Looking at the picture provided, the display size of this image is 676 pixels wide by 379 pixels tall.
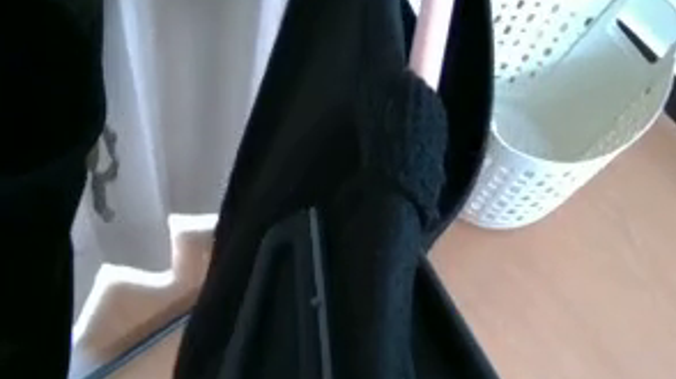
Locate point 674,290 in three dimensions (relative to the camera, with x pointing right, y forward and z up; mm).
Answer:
(667, 1514, -204)

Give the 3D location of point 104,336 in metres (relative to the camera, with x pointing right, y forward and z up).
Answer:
(-0.413, 1.274, -0.260)

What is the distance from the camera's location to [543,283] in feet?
4.824

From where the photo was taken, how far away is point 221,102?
1029mm

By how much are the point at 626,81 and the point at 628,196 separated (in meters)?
0.287

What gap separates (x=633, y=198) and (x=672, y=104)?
9.61 inches

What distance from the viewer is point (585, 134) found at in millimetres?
1490

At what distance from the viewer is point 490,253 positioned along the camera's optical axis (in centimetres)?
148.5

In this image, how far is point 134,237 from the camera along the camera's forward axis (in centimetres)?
117.8

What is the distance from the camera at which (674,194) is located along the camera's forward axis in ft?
5.312

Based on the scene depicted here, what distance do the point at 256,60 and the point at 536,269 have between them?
2.553 feet

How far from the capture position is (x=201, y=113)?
1.034m

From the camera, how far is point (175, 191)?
1249 mm

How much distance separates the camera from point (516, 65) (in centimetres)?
155.1

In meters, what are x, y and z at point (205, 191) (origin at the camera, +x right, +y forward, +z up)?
(-0.228, 1.274, -0.005)

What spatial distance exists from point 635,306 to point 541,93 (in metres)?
0.461

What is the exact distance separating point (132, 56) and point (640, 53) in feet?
3.223
